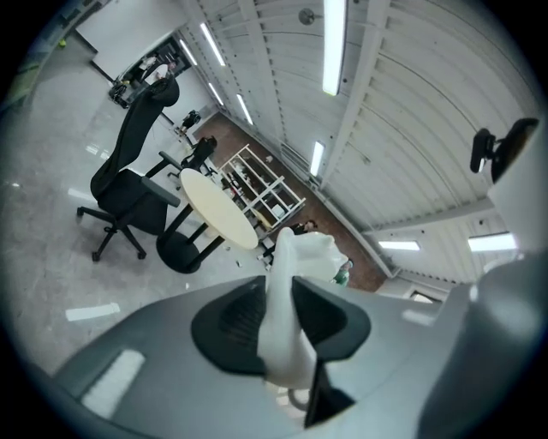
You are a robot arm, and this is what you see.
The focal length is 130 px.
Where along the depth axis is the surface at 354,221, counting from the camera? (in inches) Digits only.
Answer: 149.1
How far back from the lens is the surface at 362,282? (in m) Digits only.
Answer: 3.421
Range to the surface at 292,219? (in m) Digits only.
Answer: 4.120
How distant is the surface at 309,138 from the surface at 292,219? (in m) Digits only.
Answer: 2.414
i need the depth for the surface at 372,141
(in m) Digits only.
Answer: 1.477
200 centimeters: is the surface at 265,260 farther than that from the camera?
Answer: Yes
